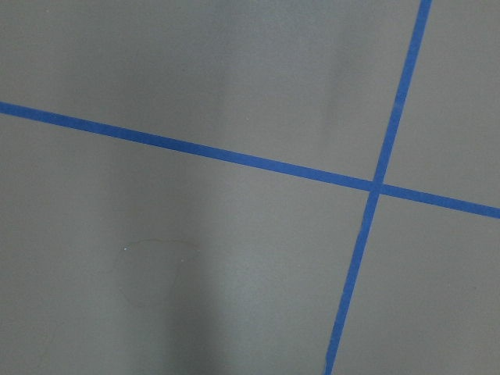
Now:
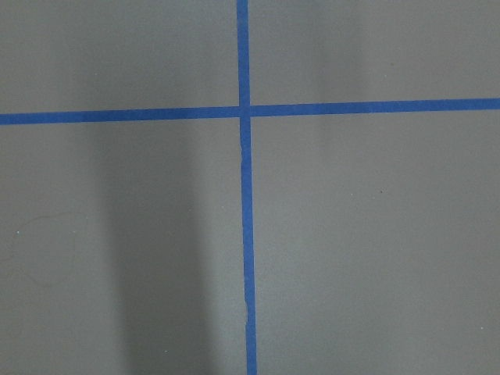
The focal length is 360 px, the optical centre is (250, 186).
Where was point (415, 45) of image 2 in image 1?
[497, 135]
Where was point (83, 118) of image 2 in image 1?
[175, 145]
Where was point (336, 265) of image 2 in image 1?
[385, 322]
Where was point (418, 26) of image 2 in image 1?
out of view
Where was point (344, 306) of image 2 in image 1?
[384, 360]
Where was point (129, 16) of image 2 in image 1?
[240, 56]
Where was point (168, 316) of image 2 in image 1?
[217, 346]
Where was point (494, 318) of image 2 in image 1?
out of view
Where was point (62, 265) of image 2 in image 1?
[122, 283]
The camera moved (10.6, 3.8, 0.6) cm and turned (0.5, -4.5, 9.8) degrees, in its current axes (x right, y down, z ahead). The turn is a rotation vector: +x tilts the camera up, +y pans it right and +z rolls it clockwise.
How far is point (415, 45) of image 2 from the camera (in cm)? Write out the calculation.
Match in image 1: (497, 135)
Lens distortion: small
Corrected for the turn = (497, 135) rotated by (-0.5, 4.5, -9.8) degrees = (527, 89)
Shift in x = 527 - 415 = 112 px
Pixels from centre = 527 - 250 = 277 px
Depth = (focal length · move right - pixels from centre · move ahead) / shift = (360 · 10.6 - 277 · 0.6) / 112 = (3816 - 166.2) / 112 = 3649.8 / 112 = 32.6 cm
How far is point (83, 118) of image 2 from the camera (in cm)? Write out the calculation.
Match in image 1: (175, 145)
Lens distortion: small
Corrected for the turn = (175, 145) rotated by (-0.5, 4.5, -9.8) degrees = (199, 159)
Shift in x = 199 - 83 = 116 px
Pixels from centre = 199 - 250 = -51 px
Depth = (focal length · move right - pixels from centre · move ahead) / shift = (360 · 10.6 - (-51) · 0.6) / 116 = (3816 - (-30.6)) / 116 = 3846.6 / 116 = 33.2 cm
